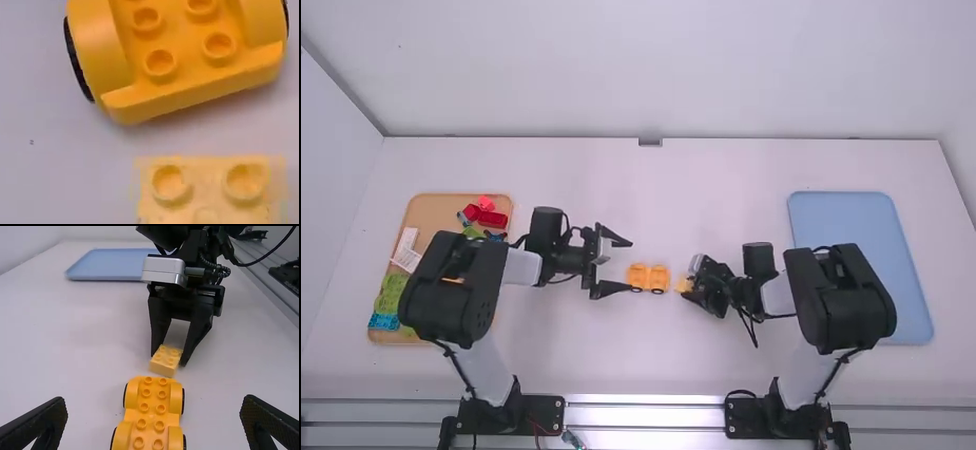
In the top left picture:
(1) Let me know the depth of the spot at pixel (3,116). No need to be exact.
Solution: ~14 centimeters
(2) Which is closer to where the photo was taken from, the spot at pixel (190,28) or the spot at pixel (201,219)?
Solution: the spot at pixel (201,219)
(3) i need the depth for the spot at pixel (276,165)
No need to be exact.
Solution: ~11 centimeters
